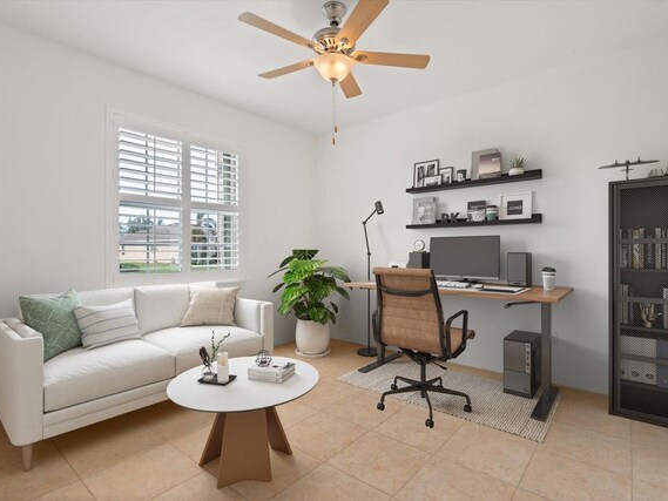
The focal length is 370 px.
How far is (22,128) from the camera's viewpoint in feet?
9.35

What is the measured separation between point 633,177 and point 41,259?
15.4ft

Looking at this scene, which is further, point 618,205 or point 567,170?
point 567,170

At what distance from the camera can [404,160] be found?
4.26m

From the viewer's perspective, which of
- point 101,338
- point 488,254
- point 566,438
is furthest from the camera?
point 488,254

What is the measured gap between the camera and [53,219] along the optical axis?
2.98 metres

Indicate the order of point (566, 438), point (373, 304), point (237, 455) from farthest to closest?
1. point (373, 304)
2. point (566, 438)
3. point (237, 455)

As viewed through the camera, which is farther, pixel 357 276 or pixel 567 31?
pixel 357 276

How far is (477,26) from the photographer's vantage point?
2602 mm

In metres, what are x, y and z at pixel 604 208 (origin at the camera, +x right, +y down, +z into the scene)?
(2.26, -0.35, 2.95)

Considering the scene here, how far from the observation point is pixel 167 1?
2.46 m

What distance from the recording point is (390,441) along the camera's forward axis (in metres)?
2.31

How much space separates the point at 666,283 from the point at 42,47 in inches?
196

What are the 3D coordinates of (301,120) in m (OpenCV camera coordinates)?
(-0.40, -1.63, 4.60)

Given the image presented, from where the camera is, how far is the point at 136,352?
262cm

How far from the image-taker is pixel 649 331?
8.24 ft

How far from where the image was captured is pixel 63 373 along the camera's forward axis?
2262mm

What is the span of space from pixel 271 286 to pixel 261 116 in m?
2.10

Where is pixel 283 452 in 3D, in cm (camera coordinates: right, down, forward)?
(-30, 120, 219)

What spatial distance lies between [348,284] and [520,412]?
1867 millimetres

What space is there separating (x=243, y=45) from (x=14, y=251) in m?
2.31

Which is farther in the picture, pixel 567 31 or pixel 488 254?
pixel 488 254

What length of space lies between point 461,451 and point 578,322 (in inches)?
68.8
